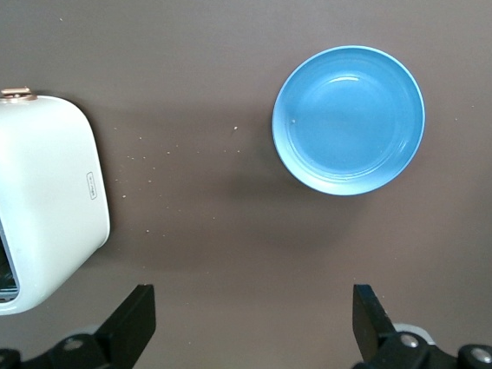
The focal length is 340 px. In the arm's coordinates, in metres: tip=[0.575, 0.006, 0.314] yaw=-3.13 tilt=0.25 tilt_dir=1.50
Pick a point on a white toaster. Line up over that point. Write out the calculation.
White toaster: pixel (52, 214)
Going straight down, the gripper lands at: (272, 136)
Offset right in the image ≈ -0.245 m
Offset up in the image ≈ -0.059 m
Image right, in the arm's axes = (cos(yaw), sin(yaw)) = (cos(-3.13), sin(-3.13)) = (-1.000, -0.012)
Image up, in the arm's axes = (-sin(yaw), cos(yaw)) = (0.012, -1.000)
Move = offset right * image right + offset up * image up = -0.245 * (-1.000, -0.012) + (-0.059) * (0.012, -1.000) = (0.244, 0.062) m
Target = tip + move = (0.575, 0.006) + (0.244, 0.062) = (0.819, 0.068) m
Distance to move = sqrt(0.244^2 + 0.062^2) = 0.252 m
Lined up to begin with (within 0.02 m)? 0.252 >= 0.02, so no
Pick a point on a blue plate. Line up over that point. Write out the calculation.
Blue plate: pixel (349, 115)
Going straight down, the gripper lands at: (272, 136)
Offset right in the image ≈ 0.103 m
Offset up in the image ≈ 0.023 m
Image right, in the arm's axes = (cos(yaw), sin(yaw)) = (cos(-3.13), sin(-3.13)) = (-1.000, -0.012)
Image up, in the arm's axes = (-sin(yaw), cos(yaw)) = (0.012, -1.000)
Move = offset right * image right + offset up * image up = 0.103 * (-1.000, -0.012) + 0.023 * (0.012, -1.000) = (-0.103, -0.024) m
Target = tip + move = (0.575, 0.006) + (-0.103, -0.024) = (0.472, -0.018) m
Distance to move = sqrt((-0.103)^2 + (-0.024)^2) = 0.106 m
Lined up to begin with (within 0.02 m)? 0.106 >= 0.02, so no
